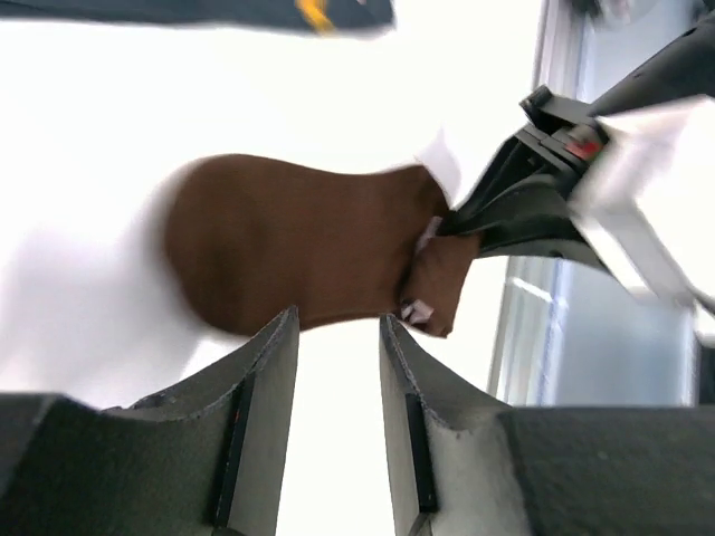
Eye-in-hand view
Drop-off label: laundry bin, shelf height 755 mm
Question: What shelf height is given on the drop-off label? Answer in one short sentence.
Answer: The shelf height is 755 mm.

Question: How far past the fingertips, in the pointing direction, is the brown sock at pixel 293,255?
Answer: Approx. 6.5 centimetres.

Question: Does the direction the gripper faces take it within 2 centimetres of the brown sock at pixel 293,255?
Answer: No.

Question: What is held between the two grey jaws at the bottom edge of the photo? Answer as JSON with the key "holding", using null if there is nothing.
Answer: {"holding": null}

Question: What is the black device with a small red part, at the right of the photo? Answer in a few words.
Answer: another robot gripper

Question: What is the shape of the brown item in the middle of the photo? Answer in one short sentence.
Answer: It is long with a rounded left end.

